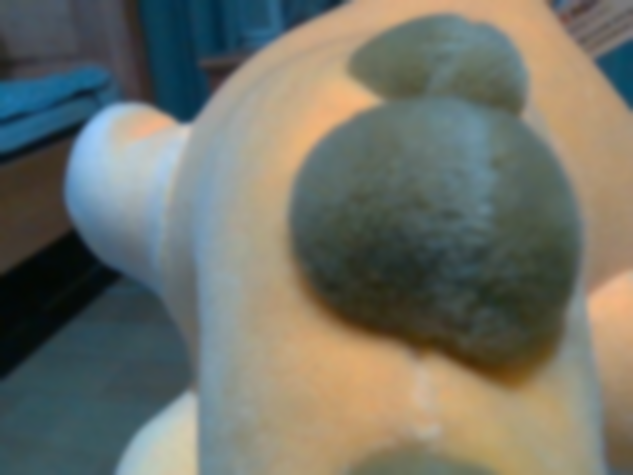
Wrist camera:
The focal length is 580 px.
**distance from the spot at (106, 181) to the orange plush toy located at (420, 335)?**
9.5 centimetres.

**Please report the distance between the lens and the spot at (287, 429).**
7.1 centimetres.

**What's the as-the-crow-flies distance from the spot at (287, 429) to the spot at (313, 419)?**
0.4 centimetres.

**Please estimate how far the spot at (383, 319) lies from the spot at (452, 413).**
1.4 centimetres.

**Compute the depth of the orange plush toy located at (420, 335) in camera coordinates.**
7.0 centimetres.

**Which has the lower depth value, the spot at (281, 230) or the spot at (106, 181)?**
The spot at (281, 230).

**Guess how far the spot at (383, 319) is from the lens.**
7.1 centimetres.

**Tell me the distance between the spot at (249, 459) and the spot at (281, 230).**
3.0 centimetres.

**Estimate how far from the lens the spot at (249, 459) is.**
7.3 centimetres.

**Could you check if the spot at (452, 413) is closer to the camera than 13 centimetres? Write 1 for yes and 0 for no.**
1

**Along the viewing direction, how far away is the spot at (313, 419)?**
7.0 centimetres.

